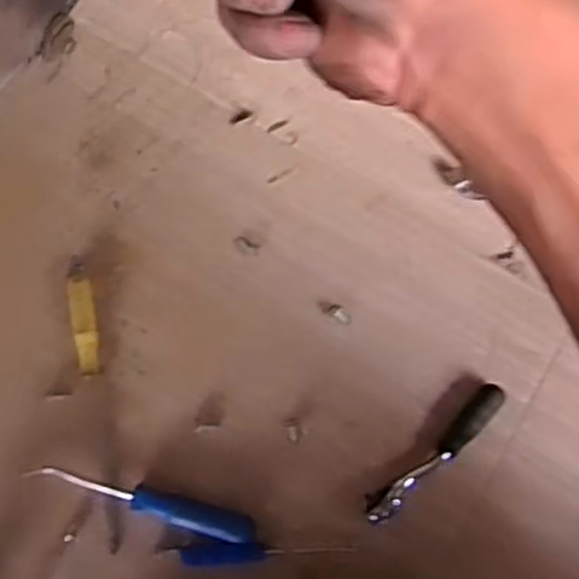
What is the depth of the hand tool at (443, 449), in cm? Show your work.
Edge pixels: (367, 521), (501, 388)
Actual size across the view ≈ 15.3 cm
Size in pixels = √((501 - 367)² + (521 - 388)²) = 189 px
Focal length ≈ 790 px
Distance = focal length × actual size / size in pixels = 790 × 15.3 / 189 = 64.0 cm
